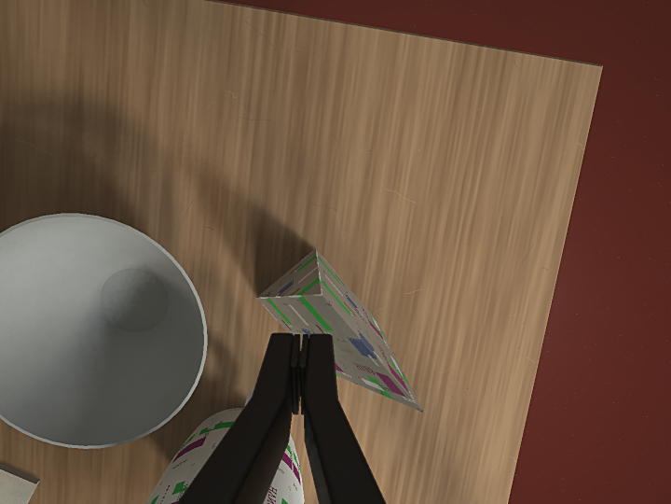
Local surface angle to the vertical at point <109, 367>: 34°
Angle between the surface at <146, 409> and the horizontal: 63°
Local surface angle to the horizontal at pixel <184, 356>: 59°
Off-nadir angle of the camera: 10°
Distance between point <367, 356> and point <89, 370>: 187mm
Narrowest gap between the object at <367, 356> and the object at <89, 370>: 40mm
